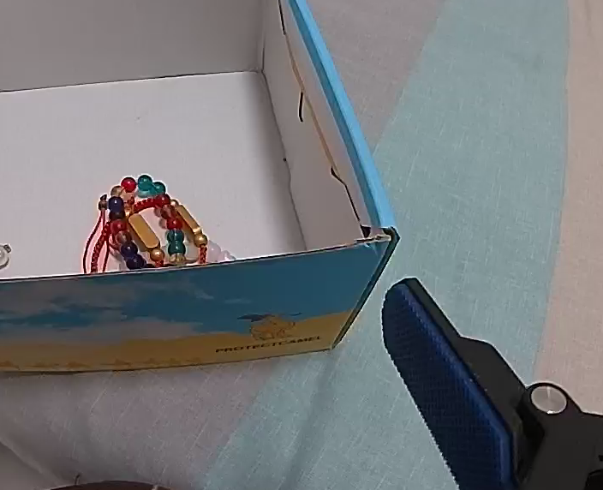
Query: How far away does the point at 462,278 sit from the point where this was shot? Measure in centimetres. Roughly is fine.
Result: around 32 centimetres
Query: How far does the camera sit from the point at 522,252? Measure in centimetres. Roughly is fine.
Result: around 34 centimetres
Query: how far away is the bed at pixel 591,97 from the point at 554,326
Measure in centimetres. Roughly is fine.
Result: around 26 centimetres
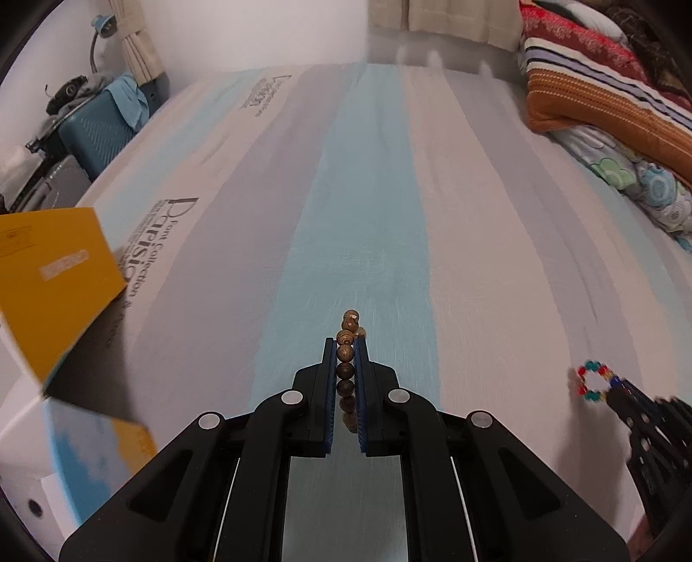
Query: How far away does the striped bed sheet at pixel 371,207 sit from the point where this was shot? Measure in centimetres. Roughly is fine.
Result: around 31 centimetres
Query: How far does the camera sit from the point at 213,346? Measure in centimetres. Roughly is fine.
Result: around 22 centimetres
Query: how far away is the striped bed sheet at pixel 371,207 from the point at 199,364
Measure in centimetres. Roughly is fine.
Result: around 26 centimetres
